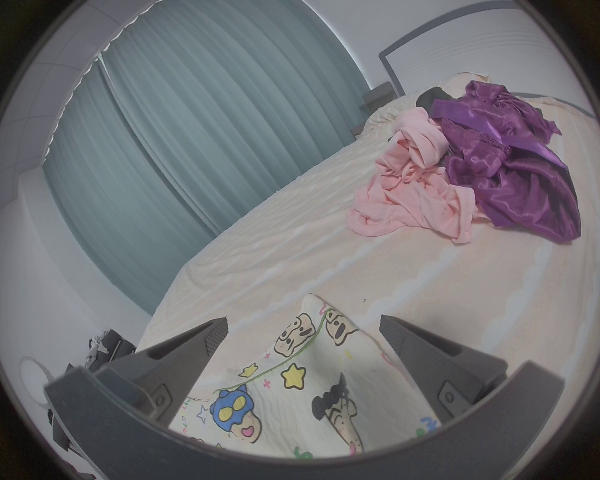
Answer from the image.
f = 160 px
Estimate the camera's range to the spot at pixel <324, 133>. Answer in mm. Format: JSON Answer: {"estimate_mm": 1122}
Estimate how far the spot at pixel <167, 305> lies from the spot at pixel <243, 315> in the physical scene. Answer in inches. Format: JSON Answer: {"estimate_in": 23.8}
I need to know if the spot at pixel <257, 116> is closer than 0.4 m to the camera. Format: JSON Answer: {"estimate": false}
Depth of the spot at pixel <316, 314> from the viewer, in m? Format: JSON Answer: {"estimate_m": 0.155}
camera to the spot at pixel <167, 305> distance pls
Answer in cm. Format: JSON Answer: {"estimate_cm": 54.7}
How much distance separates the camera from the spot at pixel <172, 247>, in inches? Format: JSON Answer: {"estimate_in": 49.7}
